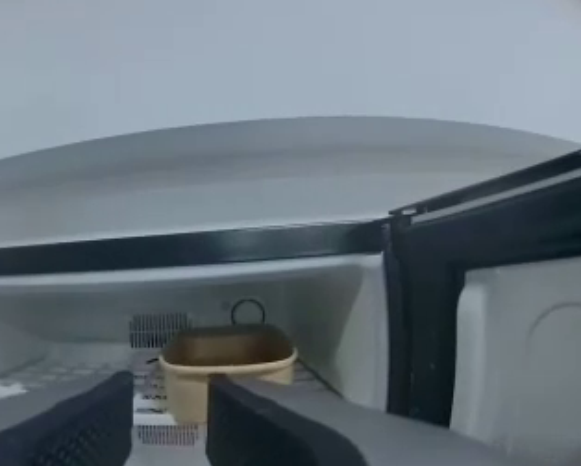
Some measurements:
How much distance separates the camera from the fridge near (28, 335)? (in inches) 9.1
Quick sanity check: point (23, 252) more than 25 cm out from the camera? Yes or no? No
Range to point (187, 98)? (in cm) 46.5
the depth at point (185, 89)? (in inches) 18.4
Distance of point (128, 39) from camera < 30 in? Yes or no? Yes
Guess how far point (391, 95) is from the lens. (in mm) 578
